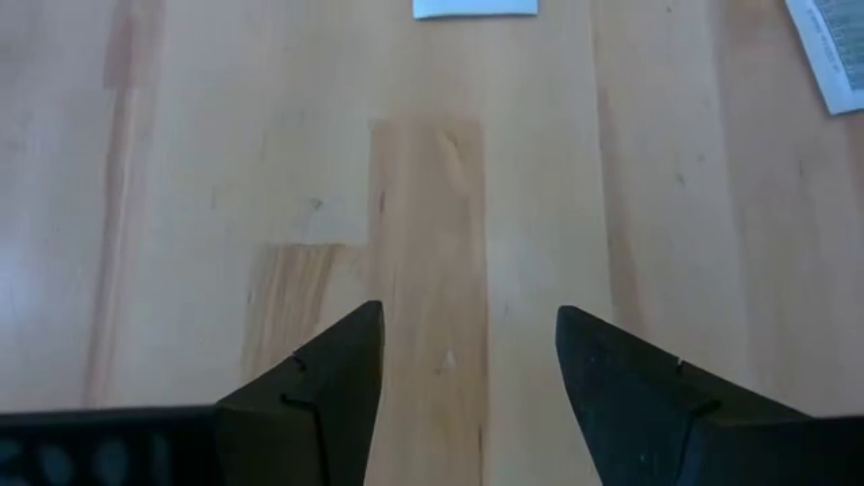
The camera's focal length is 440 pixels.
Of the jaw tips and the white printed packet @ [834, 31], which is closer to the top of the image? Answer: The white printed packet @ [834, 31]
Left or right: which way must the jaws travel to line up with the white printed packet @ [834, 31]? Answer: Right
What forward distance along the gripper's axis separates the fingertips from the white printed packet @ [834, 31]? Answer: 8.8 cm
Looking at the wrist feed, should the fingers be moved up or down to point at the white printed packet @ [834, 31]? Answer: Up
